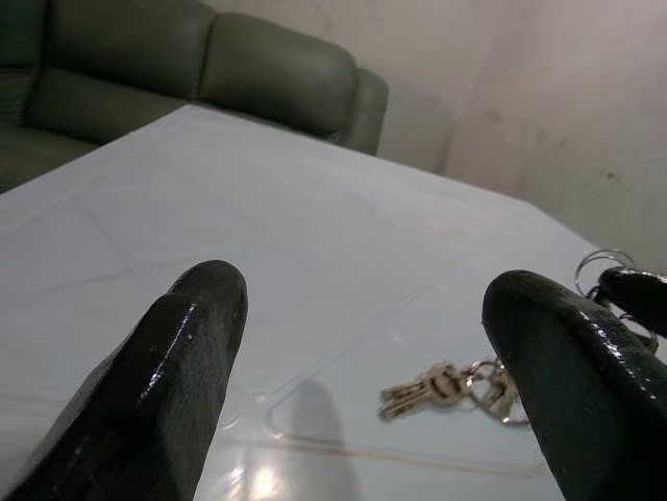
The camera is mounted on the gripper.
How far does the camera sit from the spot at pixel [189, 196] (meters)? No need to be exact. 0.36
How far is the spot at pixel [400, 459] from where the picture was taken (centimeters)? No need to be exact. 18
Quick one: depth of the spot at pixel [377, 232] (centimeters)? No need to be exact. 43
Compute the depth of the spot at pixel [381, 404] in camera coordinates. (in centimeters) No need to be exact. 20
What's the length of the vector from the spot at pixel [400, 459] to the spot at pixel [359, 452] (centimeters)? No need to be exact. 2
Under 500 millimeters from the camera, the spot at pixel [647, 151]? No.
